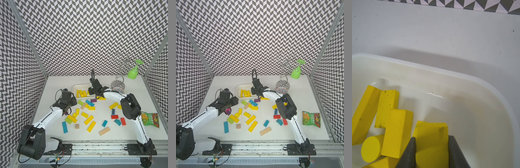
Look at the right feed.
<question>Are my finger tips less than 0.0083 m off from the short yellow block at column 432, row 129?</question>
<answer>Nope.</answer>
